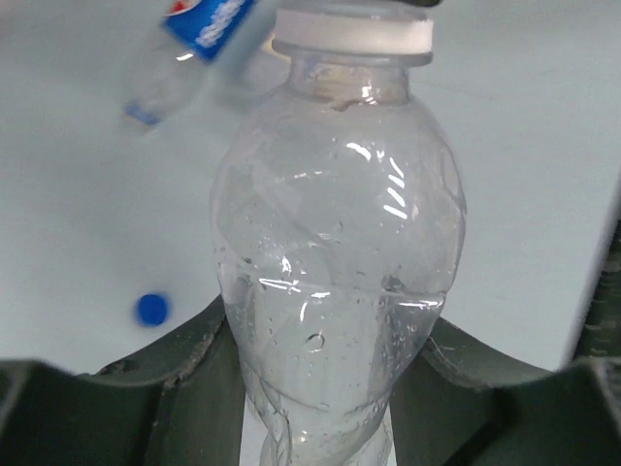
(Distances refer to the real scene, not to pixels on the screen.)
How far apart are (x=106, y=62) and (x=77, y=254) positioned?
222 mm

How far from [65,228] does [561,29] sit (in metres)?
0.509

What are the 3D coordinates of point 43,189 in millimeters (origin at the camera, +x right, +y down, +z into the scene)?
(-308, -50, 491)

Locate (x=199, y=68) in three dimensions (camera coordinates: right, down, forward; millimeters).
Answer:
(-104, -154, 395)

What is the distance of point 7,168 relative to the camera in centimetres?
52.4

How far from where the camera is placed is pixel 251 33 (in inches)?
16.25

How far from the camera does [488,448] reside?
0.180 feet

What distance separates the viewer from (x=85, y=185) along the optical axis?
466 mm

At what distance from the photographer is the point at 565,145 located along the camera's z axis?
0.292 m

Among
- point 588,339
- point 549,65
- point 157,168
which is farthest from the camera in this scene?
point 157,168

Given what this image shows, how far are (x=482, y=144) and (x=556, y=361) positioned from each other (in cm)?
16.4

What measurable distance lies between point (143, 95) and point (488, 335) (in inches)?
16.22

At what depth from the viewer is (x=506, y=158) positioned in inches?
12.05

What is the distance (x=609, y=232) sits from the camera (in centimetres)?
27.2

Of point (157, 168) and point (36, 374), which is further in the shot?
point (157, 168)

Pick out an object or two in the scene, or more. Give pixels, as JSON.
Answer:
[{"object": "clear plastic bottle", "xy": [336, 233]}]

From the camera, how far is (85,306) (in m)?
0.437

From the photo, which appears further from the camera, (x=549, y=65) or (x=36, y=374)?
(x=549, y=65)
